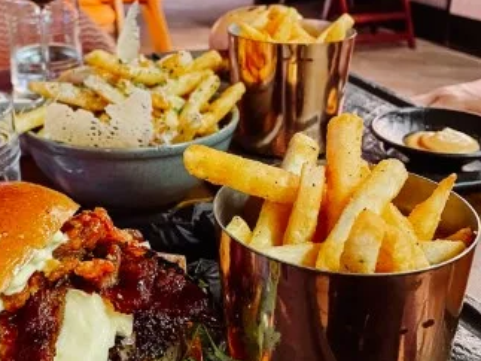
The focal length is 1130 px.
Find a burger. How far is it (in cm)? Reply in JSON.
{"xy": [42, 340], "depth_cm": 37.9}
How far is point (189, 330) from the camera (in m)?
0.411
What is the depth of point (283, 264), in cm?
36.3
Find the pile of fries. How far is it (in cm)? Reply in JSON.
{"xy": [334, 205], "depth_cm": 39.2}
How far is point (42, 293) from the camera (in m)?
0.392
